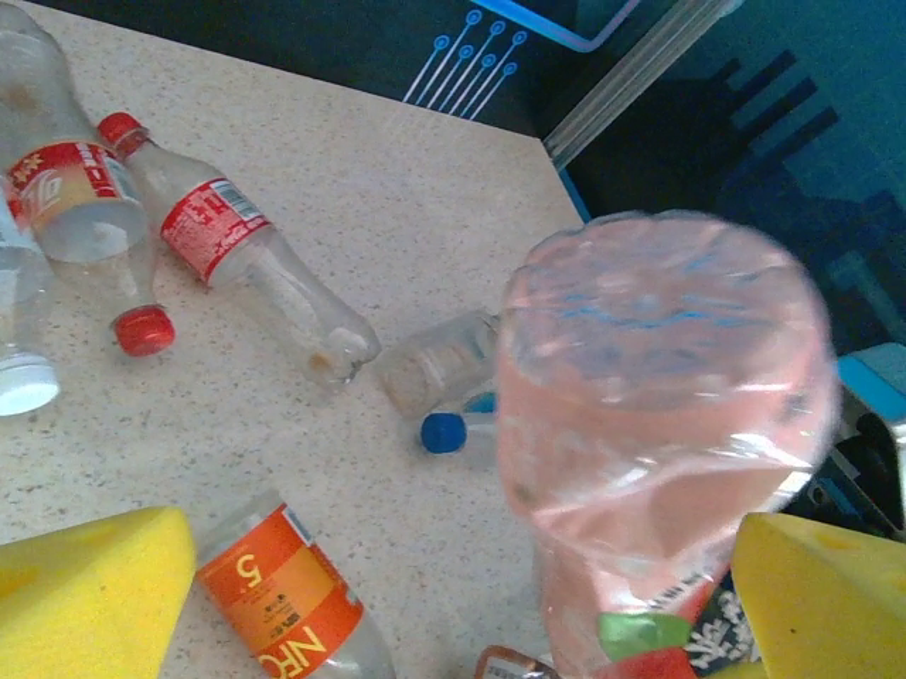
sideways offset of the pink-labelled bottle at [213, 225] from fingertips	16.3 centimeters to the left
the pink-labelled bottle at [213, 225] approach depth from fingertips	28.1 centimeters
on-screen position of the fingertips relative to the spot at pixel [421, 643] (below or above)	above
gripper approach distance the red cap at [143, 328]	21.2 centimeters
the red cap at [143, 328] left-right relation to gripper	left
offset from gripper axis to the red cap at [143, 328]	18.3 centimeters to the left / 6.5 centimeters down
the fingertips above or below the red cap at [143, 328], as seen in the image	below
